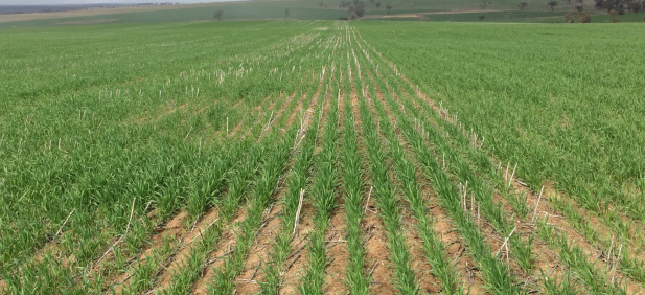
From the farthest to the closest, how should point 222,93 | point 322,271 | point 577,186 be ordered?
point 222,93
point 577,186
point 322,271

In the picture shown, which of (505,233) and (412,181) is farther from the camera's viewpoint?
(412,181)

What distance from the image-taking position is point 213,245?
346 cm

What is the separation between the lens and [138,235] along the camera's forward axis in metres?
3.50

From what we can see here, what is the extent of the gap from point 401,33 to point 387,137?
47.8 meters

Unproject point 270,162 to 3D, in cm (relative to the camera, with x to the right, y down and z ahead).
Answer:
(-81, 23, 520)

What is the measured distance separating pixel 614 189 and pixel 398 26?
7393 centimetres

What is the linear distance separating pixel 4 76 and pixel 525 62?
80.9ft

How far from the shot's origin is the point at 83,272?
9.83 feet

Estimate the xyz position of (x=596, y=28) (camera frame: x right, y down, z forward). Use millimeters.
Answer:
(36968, -16017, 45547)

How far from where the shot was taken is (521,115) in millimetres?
7838

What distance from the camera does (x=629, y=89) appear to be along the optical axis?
10060 mm

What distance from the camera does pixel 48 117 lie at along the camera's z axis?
776cm

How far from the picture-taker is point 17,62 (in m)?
21.3

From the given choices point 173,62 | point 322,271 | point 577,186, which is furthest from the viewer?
point 173,62

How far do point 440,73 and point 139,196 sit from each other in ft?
44.0

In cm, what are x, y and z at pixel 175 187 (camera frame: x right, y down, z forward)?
(-194, 53, 444)

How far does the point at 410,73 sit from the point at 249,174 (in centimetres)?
1210

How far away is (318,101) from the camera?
10.3 m

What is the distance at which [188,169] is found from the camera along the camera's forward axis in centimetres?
483

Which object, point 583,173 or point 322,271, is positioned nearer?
point 322,271

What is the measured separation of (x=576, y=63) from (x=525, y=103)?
1022 cm
